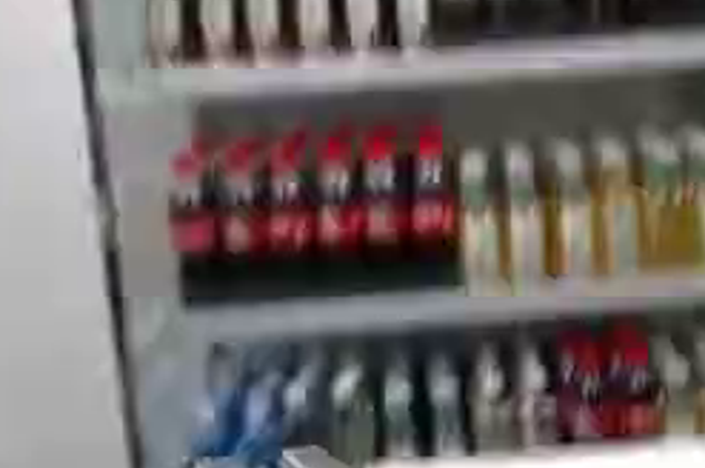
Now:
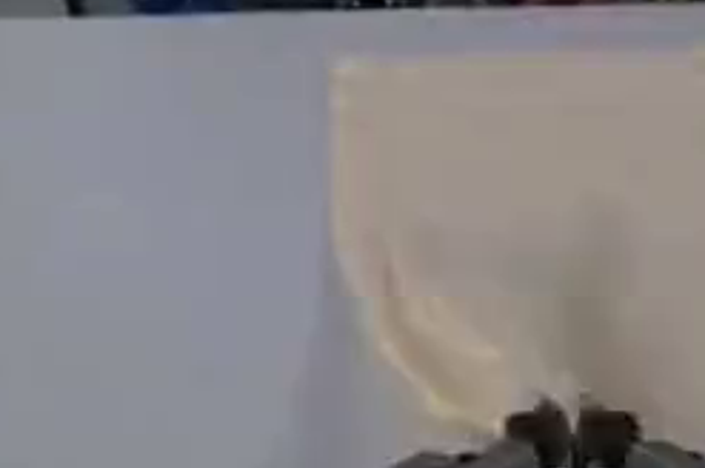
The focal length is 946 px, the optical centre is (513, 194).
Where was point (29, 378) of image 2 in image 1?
out of view
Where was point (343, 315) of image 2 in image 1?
out of view
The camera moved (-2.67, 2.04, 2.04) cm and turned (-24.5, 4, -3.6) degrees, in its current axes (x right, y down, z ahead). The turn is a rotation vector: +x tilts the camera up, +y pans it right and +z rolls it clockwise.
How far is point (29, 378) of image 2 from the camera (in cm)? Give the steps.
Same point in image 1: out of view, so can't triangulate
Depth by eye ~ 35.6 cm
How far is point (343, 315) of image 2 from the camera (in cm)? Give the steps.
Same point in image 1: out of view, so can't triangulate
Depth by eye ~ 39.1 cm
